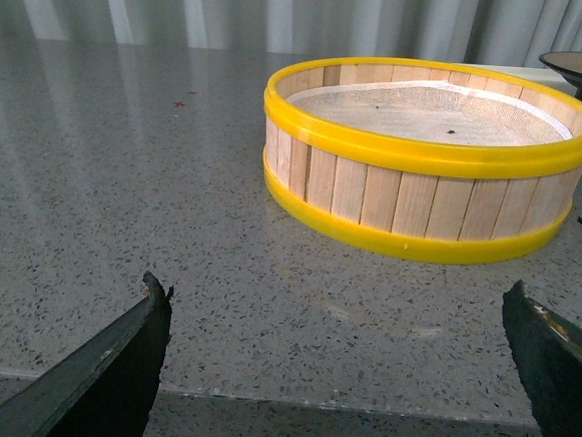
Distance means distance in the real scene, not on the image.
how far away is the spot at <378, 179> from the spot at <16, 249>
Around 199 mm.
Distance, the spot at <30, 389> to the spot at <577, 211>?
Around 323 mm.
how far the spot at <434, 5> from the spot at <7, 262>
Around 739 mm.
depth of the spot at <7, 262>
Around 210 mm.
